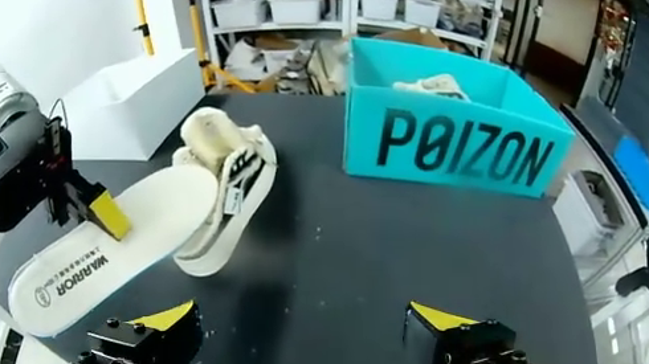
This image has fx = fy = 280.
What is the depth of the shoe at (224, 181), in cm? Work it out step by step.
Physical span ≈ 19.0 cm
Opposite edges: (224, 113), (224, 264)
Span in pixels = 264 - 113 = 151 px
Depth = focal length · physical span / span in pixels = 280 · 19.0 / 151 = 35.2 cm
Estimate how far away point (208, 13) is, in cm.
182.4
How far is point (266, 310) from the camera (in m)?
0.302
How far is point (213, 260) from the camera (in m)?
0.325
